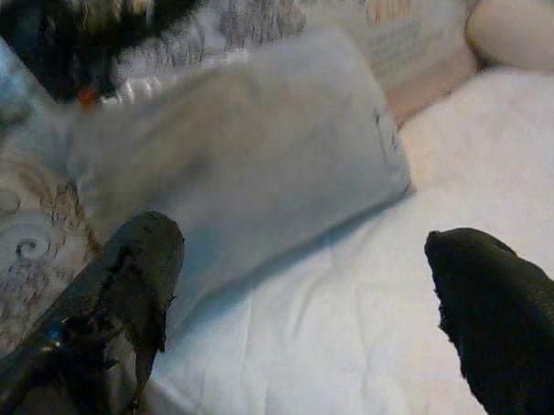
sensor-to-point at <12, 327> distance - 0.325 m
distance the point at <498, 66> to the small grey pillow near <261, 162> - 0.882 m
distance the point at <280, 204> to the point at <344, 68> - 0.167 m
